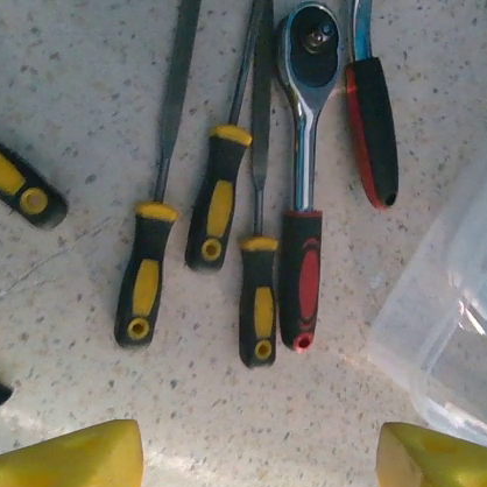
Would a person facing the camera see the red-and-black-handled ratchet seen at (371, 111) to the left of the red-and-black grip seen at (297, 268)?
yes
Which side of the red-and-black-handled ratchet, left or right from the camera's view, is nearer to the red-and-black grip for a hand to reach in?
left
Going from the top of the image toward the bottom, which do you get to later: the red-and-black grip or the red-and-black-handled ratchet?
the red-and-black grip
